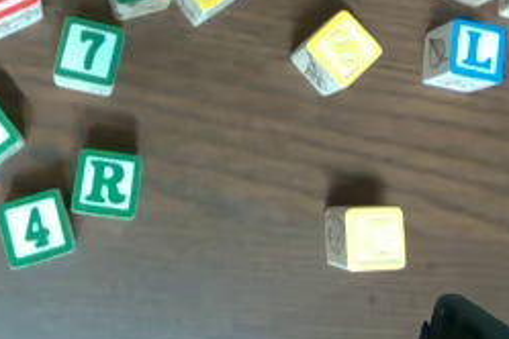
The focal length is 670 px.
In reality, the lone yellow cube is 39 millimetres wide.
